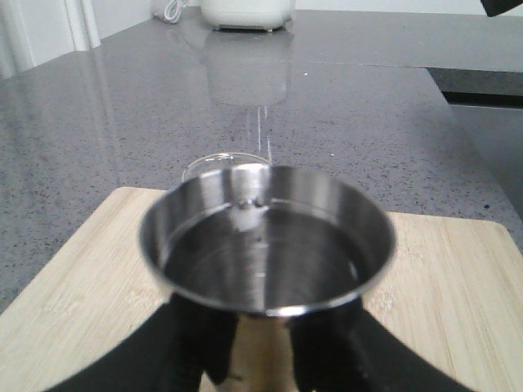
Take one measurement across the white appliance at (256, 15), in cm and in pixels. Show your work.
True size: about 20.9 cm
Opposite edges: (203, 15), (294, 15)
Apparent size = 294 - 203 = 91 px
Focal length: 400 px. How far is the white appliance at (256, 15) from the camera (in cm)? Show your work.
Depth = focal length * true size / apparent size = 400 * 20.9 / 91 = 91.9 cm
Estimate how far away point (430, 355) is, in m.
0.186
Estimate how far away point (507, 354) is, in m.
0.187
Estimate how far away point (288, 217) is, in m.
0.108
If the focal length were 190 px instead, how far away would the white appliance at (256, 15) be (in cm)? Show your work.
Depth = focal length * true size / apparent size = 190 * 20.9 / 91 = 43.6 cm
